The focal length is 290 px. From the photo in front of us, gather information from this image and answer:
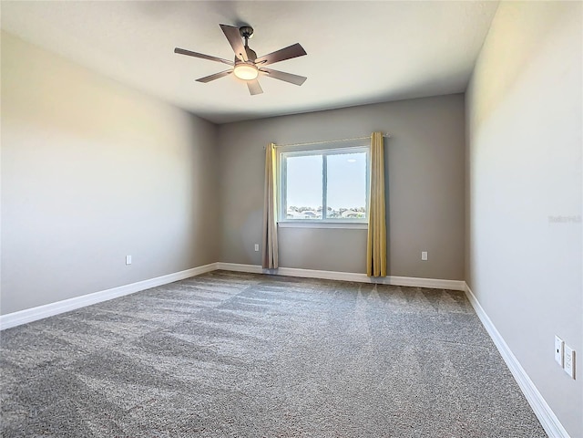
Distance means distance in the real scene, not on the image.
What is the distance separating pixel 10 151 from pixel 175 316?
2108 mm

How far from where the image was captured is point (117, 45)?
2.70 meters

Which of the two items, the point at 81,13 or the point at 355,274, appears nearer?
the point at 81,13

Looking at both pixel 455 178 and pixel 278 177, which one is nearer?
pixel 455 178

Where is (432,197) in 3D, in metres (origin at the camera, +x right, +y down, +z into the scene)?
(1.94, -0.30, 3.94)

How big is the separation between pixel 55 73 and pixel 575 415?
4531 mm

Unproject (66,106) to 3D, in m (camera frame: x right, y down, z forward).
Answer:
(-2.36, -1.18, 3.00)

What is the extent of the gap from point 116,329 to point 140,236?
1604mm

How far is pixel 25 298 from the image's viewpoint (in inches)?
105

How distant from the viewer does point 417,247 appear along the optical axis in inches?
158

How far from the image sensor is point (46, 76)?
2820 mm

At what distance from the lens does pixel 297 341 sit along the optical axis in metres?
2.28

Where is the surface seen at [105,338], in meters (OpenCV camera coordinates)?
(-1.52, 0.97, 2.33)

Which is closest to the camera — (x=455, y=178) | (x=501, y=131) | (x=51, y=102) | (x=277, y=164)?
(x=501, y=131)

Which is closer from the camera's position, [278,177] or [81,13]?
[81,13]

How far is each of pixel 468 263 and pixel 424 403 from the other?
8.26 ft

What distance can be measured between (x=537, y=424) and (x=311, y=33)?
9.91 ft

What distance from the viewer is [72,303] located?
304 cm

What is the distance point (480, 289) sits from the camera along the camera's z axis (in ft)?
9.19

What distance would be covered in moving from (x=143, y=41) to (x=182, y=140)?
6.39 ft

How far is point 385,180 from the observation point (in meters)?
4.13

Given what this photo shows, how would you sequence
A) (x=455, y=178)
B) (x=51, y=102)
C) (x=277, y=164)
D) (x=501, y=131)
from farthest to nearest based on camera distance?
(x=277, y=164) → (x=455, y=178) → (x=51, y=102) → (x=501, y=131)

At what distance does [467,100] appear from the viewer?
3502 millimetres
